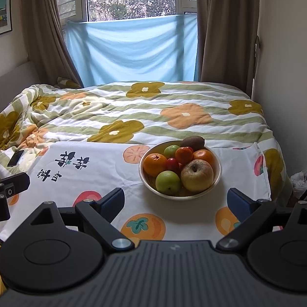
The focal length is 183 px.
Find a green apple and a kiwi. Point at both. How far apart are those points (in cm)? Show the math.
Green apple: at (167, 182), depth ≈ 38.1 cm
Kiwi: at (192, 141), depth ≈ 47.2 cm
Difference across the image ≈ 10.8 cm
Depth difference = 47.2 − 38.1 = 9.1 cm
Distance = √(difference across the image² + depth difference²) = √(10.8² + 9.1²) = 14.1 cm
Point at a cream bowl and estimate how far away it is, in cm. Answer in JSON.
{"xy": [217, 173], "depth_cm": 42.5}
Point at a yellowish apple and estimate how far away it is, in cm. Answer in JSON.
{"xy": [197, 175], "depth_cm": 37.2}
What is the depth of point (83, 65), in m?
1.576
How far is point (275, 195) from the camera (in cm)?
67.2
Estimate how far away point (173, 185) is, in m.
0.382
